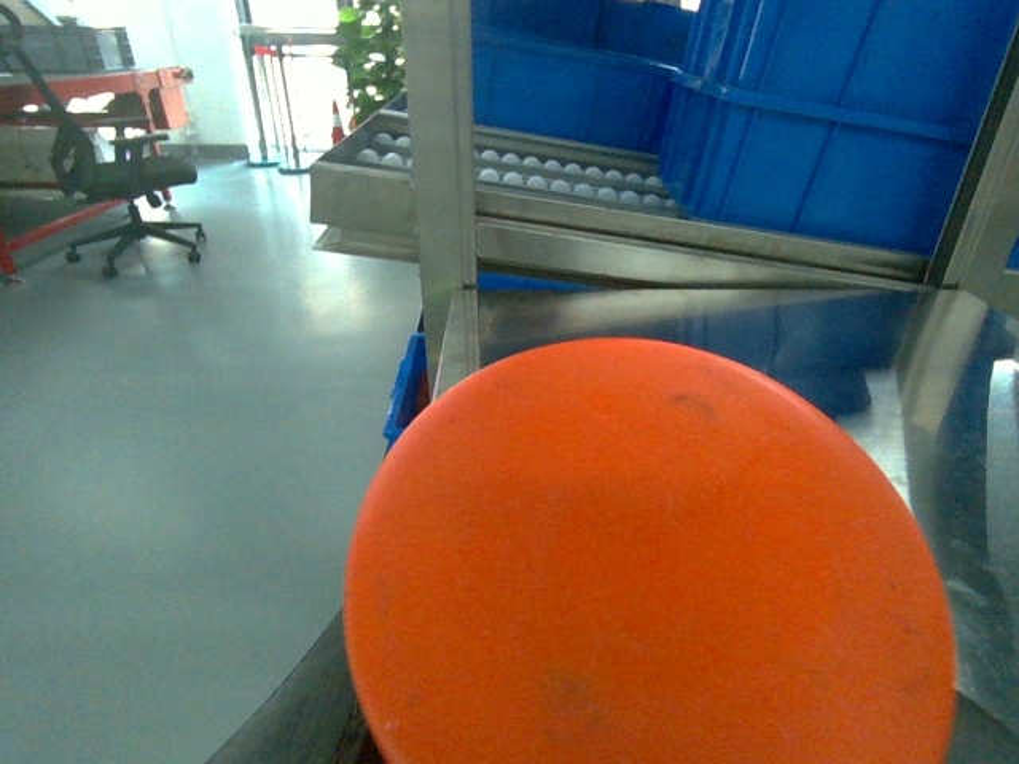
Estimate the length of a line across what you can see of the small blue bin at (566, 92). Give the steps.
Physical span ≈ 16.3 cm
Endpoints: (559, 137), (575, 48)
Span in the image = √((575 − 559)² + (137 − 48)²) = 90 px
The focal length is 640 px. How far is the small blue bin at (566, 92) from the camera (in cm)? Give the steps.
Distance from the camera = focal length × physical span ÷ span in the image = 640 × 16.3 ÷ 90 = 115.9 cm
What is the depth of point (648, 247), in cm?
75.1
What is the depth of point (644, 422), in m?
0.073
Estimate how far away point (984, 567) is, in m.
0.369
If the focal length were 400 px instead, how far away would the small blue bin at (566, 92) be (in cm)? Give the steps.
Distance from the camera = focal length × physical span ÷ span in the image = 400 × 16.3 ÷ 90 = 72.4 cm
